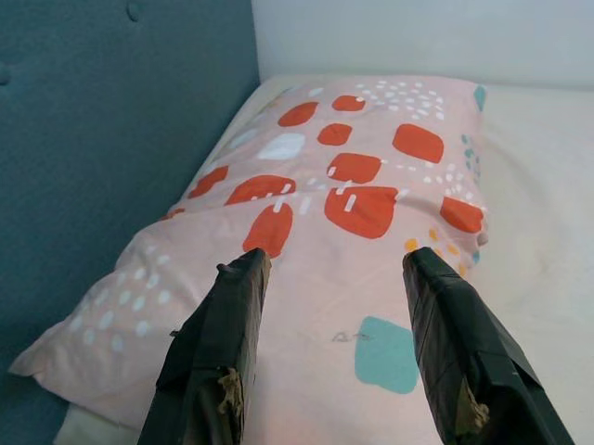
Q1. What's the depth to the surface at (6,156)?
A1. 33.6 cm

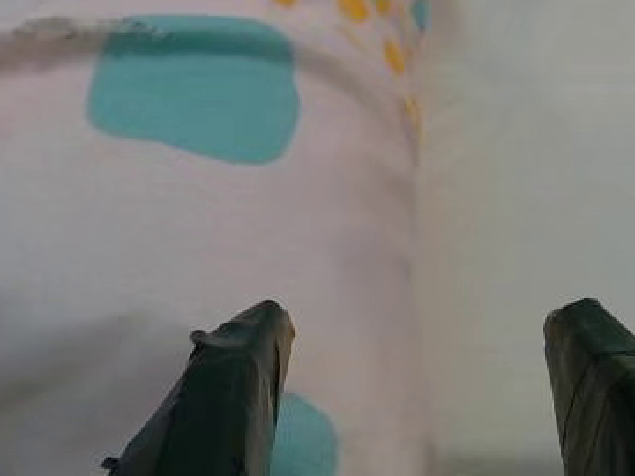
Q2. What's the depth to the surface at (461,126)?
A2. 35.7 cm

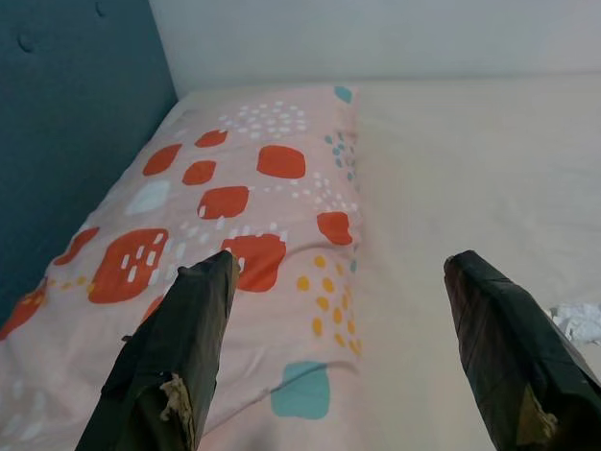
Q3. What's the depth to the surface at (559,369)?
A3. 6.3 cm

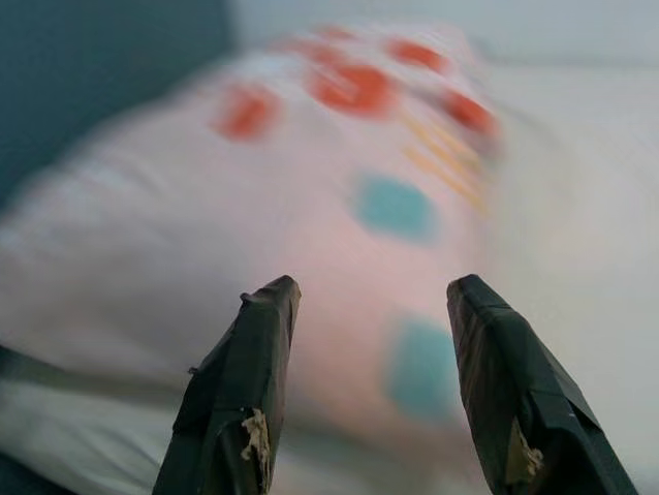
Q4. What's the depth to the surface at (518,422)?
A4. 6.7 cm

